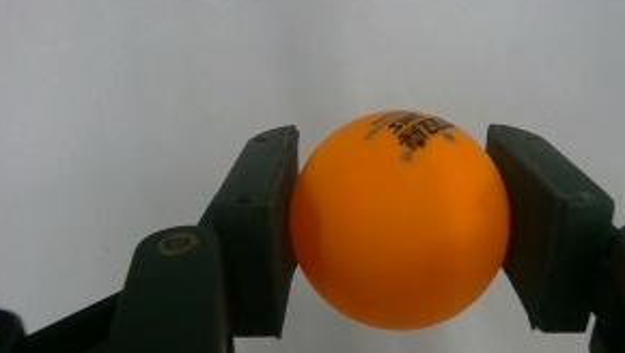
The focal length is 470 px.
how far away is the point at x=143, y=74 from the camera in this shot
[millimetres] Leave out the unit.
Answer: 183
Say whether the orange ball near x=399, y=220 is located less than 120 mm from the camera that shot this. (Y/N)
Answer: Y.
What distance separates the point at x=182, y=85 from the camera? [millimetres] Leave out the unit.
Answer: 180
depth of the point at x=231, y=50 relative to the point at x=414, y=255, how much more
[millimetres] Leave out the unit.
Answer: 101
